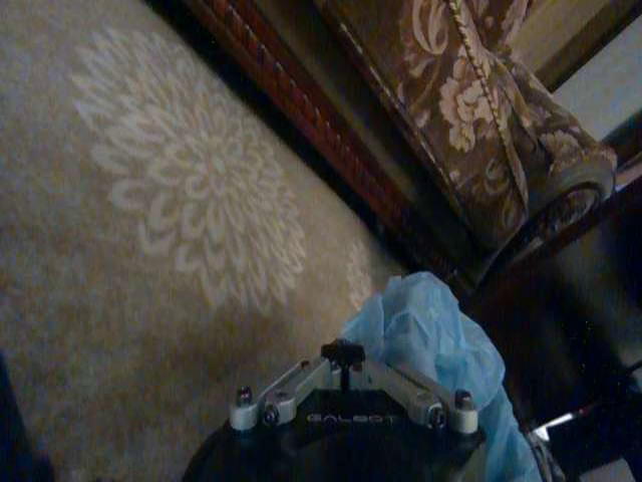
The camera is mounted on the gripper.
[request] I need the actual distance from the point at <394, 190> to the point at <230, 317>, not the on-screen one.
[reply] approx. 63.5 centimeters
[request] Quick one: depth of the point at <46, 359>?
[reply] approx. 28.0 centimeters
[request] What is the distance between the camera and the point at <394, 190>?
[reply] approx. 96.4 centimeters
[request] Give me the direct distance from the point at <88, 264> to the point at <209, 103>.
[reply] approx. 38.3 centimeters
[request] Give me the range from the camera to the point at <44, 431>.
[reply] approx. 26.0 centimeters
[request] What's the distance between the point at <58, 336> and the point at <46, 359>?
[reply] approx. 1.8 centimeters
